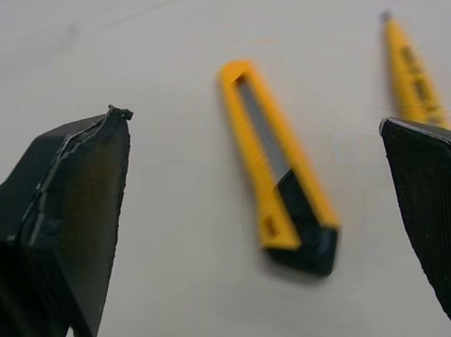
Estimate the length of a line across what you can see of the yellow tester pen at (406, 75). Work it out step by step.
True size ≈ 2.2 cm
Edge pixels: (391, 83), (424, 68)
Size in pixels = √((424 - 391)² + (83 - 68)²) = 36 px
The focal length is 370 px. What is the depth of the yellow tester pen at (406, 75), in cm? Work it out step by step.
Distance from the camera = focal length × true size / size in pixels = 370 × 2.2 / 36 = 22.6 cm
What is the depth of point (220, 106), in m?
0.256
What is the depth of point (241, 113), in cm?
23.1
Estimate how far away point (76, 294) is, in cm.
6.1
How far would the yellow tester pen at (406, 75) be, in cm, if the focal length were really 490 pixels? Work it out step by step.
Distance from the camera = focal length × true size / size in pixels = 490 × 2.2 / 36 = 29.9 cm
